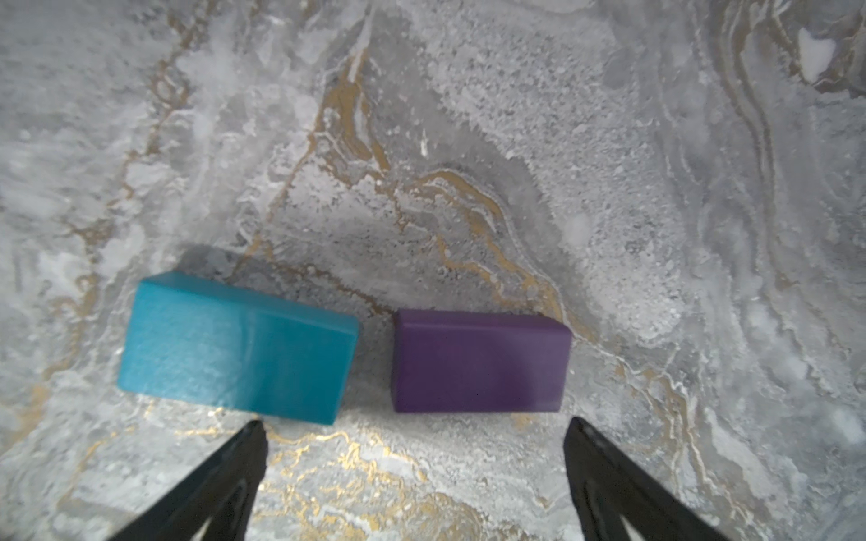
Tell me the sideways distance I'd have to cover to line up with the teal block located at (235, 346).
Left by 5.3 cm.
How far is the small purple block located at (478, 361) from the end of the gripper fingers?
Approx. 2.9 cm.
How far into the scene is the teal block located at (235, 346), counting from the camera?
Approx. 8.6 cm.
